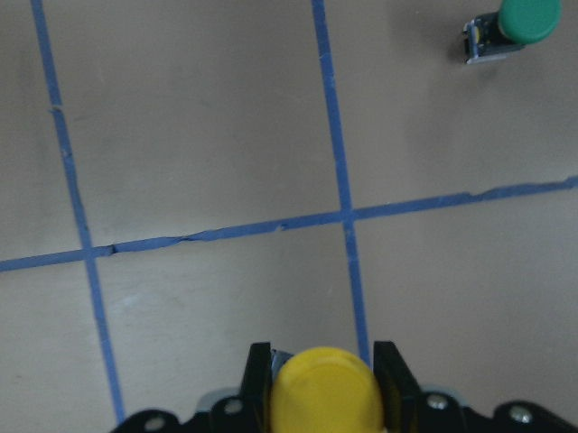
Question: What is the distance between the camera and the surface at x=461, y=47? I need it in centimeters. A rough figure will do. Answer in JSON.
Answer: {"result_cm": 34}

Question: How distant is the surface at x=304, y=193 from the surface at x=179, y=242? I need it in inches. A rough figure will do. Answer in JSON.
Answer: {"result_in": 5}

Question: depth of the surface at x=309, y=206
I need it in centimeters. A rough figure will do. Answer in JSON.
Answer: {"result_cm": 37}

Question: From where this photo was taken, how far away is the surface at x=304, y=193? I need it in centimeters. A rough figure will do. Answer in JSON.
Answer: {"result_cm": 37}

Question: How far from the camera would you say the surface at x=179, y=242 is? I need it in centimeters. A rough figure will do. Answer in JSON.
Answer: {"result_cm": 38}

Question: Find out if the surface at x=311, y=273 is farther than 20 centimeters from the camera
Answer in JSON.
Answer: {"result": true}

